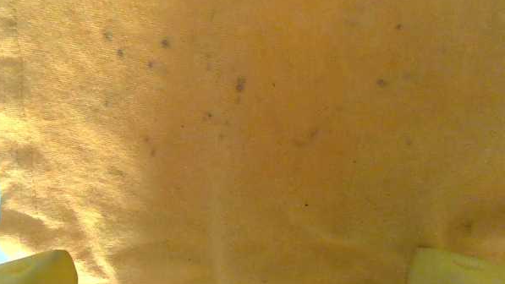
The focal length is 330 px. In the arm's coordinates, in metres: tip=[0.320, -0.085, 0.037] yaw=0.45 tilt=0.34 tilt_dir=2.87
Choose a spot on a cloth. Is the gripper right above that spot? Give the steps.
Cloth: pixel (240, 124)
Going straight down, the gripper lands at: (256, 231)
Offset right in the image ≈ -0.004 m
Offset up in the image ≈ 0.038 m
Image right, in the arm's axes = (cos(yaw), sin(yaw)) = (cos(0.45), sin(0.45)) = (0.900, 0.435)
Image up, in the arm's axes = (-sin(yaw), cos(yaw)) = (-0.435, 0.900)
Move = offset right · image right + offset up · image up = -0.004 · (0.900, 0.435) + 0.038 · (-0.435, 0.900) = (-0.020, 0.032) m
Goal = tip + move = (0.320, -0.085) + (-0.020, 0.032) = (0.300, -0.053) m
Distance to move = √((-0.020)² + 0.032²) = 0.038 m
Lined up (within 0.02 m)? 0.038 ≥ 0.02, so no
